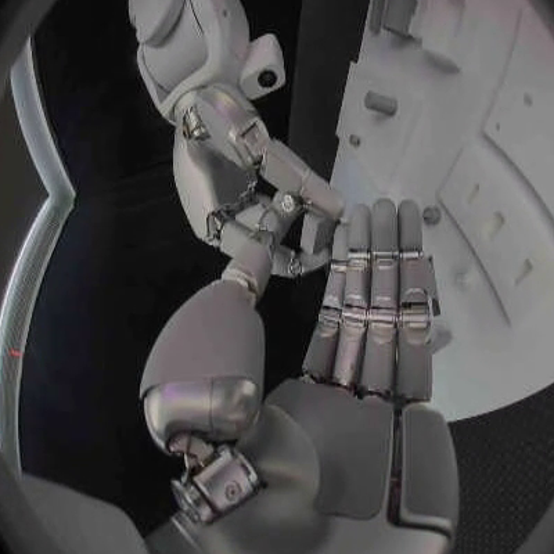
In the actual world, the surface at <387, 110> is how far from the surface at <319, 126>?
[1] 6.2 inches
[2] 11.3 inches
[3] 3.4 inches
[2] 11.3 inches
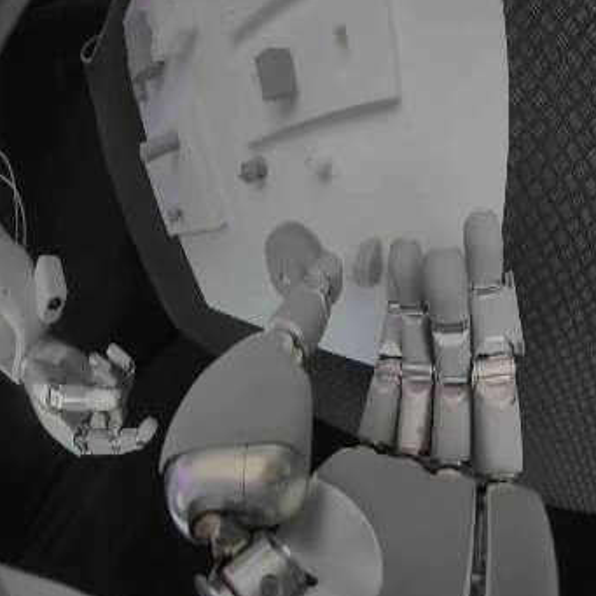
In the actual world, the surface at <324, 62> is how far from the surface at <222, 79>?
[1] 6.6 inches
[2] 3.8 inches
[2] 3.8 inches
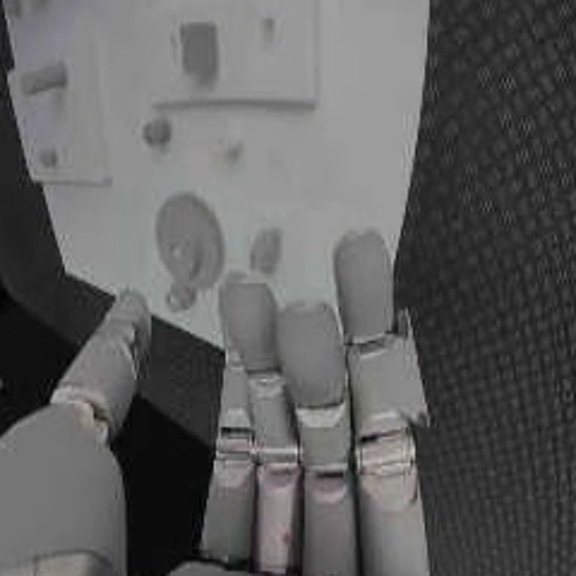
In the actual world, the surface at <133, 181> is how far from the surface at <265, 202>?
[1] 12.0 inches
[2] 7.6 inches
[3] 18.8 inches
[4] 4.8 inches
[4] 4.8 inches
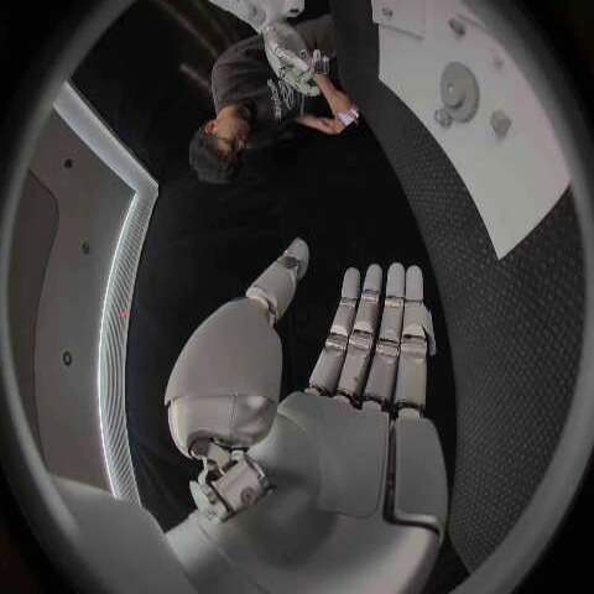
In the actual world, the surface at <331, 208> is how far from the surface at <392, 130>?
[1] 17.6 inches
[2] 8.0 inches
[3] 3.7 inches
[1] 17.6 inches
